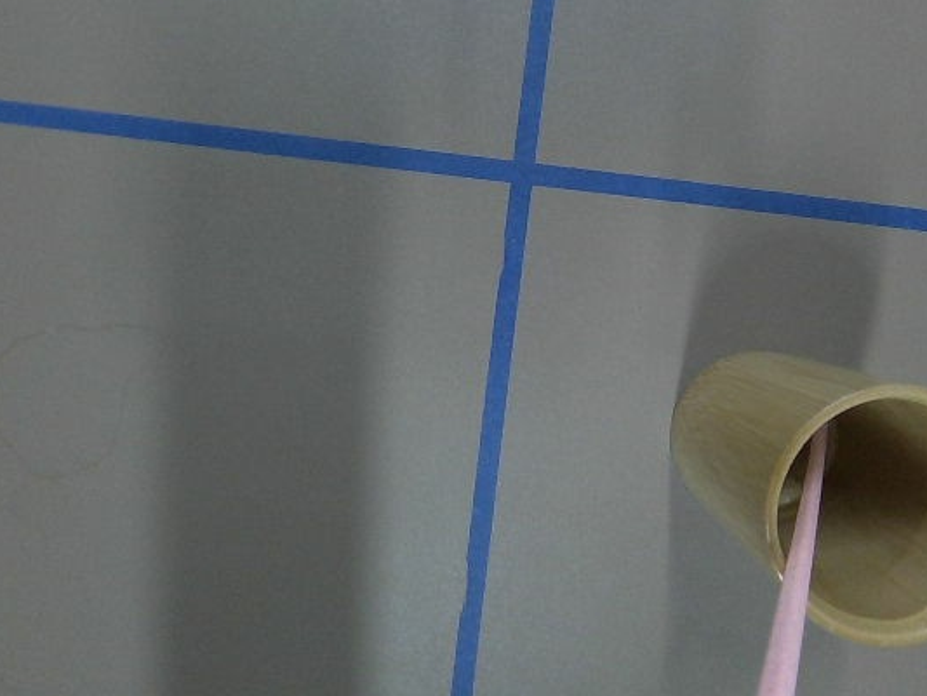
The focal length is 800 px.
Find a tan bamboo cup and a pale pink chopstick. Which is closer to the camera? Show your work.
Tan bamboo cup: pixel (868, 498), depth ≈ 32.6 cm
Pale pink chopstick: pixel (793, 583), depth ≈ 23.5 cm
Compare the depths: 23.5 < 32.6
Closer to the camera: pale pink chopstick
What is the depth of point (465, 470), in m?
0.370
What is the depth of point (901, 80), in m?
0.369
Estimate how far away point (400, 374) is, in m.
0.367
